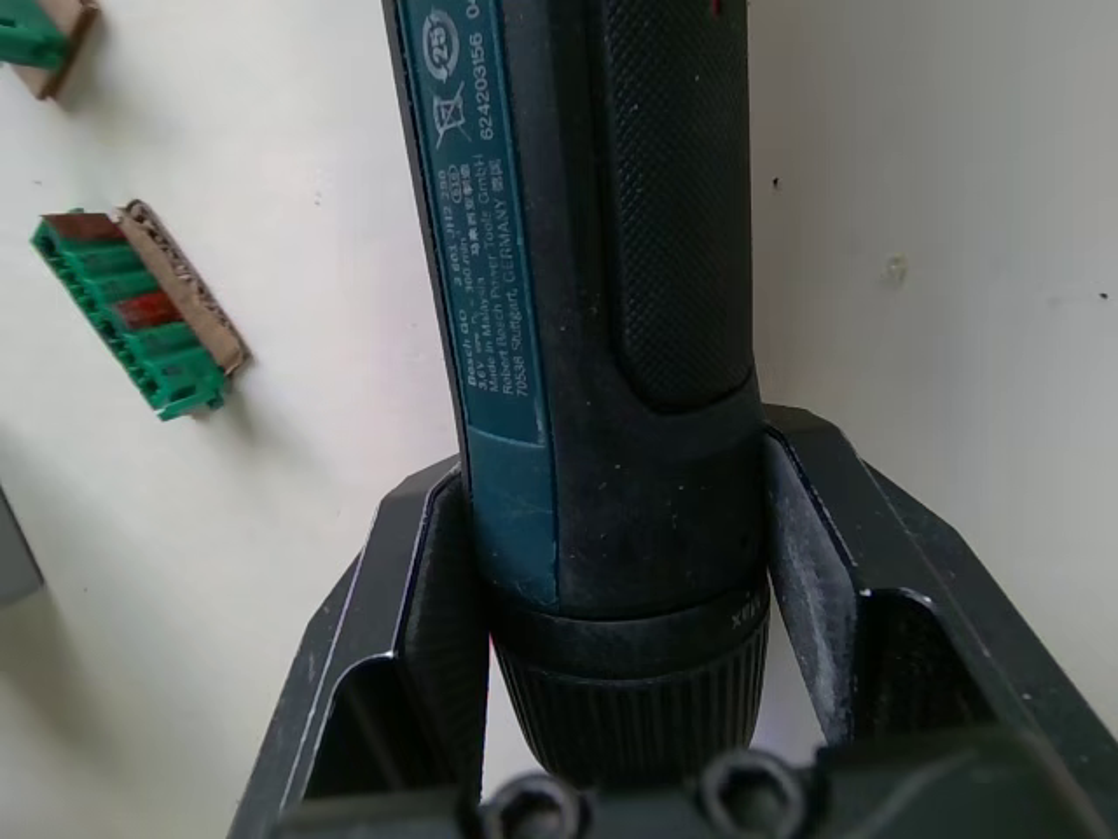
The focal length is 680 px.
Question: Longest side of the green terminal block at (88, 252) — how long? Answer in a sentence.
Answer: The object referred to as the green terminal block at (88, 252) is roughly 43 millimetres long.

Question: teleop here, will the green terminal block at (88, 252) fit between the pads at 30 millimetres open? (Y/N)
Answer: Y

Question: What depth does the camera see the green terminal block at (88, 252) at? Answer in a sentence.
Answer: In camera coordinates, the green terminal block at (88, 252) has a depth of 125 millimetres.

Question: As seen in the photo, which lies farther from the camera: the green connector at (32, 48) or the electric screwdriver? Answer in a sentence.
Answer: Between the green connector at (32, 48) and the electric screwdriver, the one lying at greater depth is the green connector.

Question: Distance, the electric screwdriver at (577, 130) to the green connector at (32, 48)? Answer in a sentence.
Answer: distance from the electric screwdriver at (577, 130) to the green connector at (32, 48) is roughly 124 millimetres

